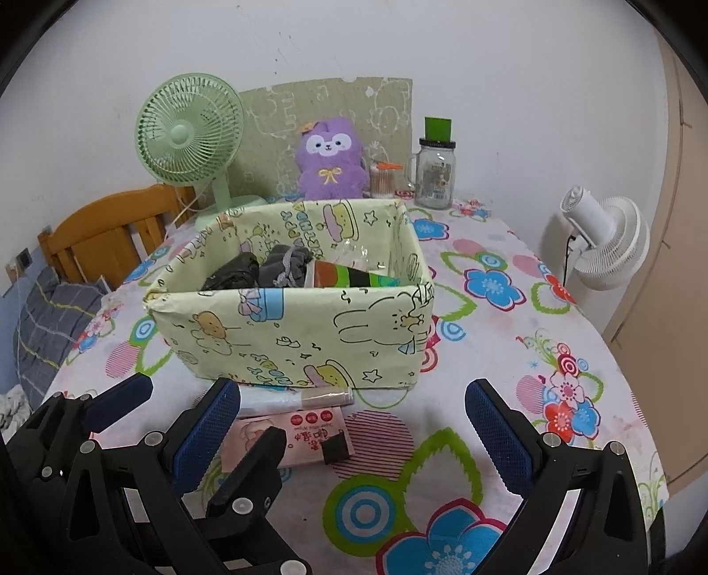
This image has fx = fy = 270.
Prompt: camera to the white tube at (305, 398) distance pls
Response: 186 mm

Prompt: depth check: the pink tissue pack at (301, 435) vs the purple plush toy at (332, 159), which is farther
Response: the purple plush toy

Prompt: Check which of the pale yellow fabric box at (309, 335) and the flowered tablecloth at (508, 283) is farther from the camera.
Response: the flowered tablecloth

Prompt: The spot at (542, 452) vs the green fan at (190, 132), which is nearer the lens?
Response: the spot at (542, 452)

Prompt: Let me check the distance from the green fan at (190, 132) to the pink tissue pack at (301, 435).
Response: 459 mm

